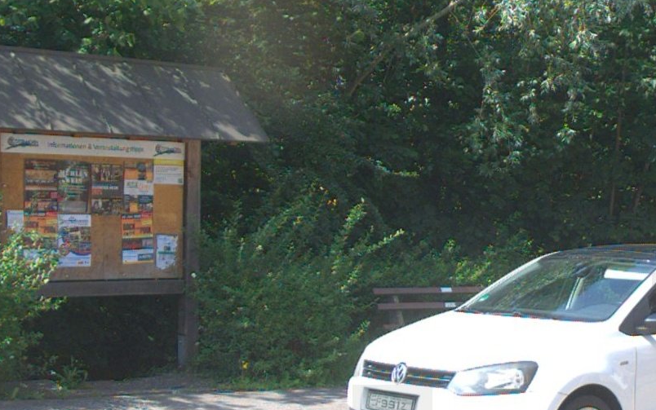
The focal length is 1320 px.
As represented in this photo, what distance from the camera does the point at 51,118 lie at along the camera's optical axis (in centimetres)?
1076

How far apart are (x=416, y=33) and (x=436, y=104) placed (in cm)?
241

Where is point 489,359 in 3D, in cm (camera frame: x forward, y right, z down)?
(783, 96, 88)

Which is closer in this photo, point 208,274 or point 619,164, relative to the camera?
point 208,274

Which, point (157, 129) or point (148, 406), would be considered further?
point (157, 129)

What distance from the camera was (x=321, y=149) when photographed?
15.0 m

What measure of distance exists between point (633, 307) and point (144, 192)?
4.55m

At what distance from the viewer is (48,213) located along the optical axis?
1143 centimetres

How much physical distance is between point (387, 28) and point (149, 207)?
6.92 meters

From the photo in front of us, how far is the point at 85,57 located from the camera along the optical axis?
1159cm

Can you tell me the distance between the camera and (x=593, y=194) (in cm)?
2145

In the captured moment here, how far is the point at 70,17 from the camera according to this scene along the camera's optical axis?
12559mm

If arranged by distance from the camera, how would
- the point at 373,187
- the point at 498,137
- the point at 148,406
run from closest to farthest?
1. the point at 148,406
2. the point at 498,137
3. the point at 373,187

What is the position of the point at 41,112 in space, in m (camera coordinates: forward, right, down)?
(10.69, -2.22, -0.68)

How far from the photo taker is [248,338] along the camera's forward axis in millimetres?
11660

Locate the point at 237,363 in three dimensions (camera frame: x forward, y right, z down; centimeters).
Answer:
(1179, -80, 134)

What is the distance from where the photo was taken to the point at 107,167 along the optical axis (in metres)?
11.7

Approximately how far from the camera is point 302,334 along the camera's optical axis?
1186 centimetres

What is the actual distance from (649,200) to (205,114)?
369 inches

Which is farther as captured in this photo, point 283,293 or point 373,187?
point 373,187

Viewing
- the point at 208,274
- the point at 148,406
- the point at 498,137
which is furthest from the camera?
the point at 498,137

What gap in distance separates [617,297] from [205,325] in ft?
13.4

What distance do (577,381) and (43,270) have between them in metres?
4.21
